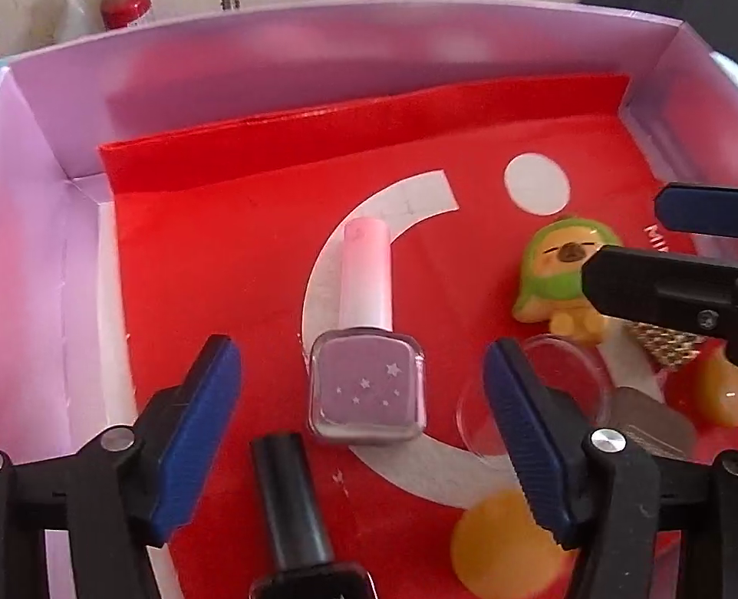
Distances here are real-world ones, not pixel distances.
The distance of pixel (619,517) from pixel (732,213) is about 13.4cm.
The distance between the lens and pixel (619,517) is 5.9cm.
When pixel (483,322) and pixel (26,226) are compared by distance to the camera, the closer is pixel (26,226).
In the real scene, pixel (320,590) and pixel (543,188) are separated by 17.9cm, point to point.
